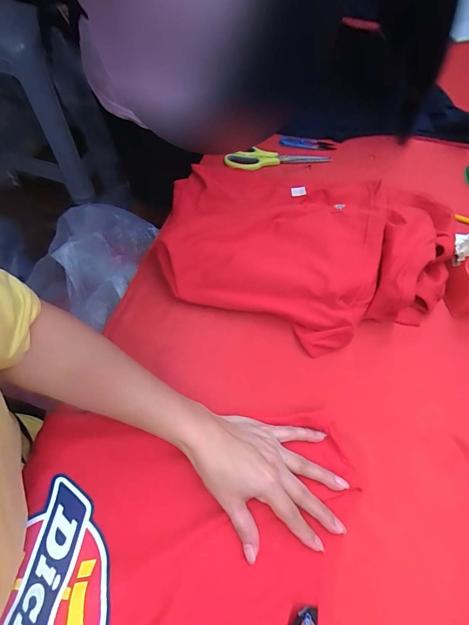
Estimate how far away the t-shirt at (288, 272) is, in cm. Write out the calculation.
Opposite edges: (156, 245), (447, 276)
Real size ≈ 40.7 cm
Size in pixels = √((447 - 156)² + (276 - 245)²) = 293 px
Focal length ≈ 330 px
Distance from the camera = focal length × real size / size in pixels = 330 × 40.7 / 293 = 45.8 cm
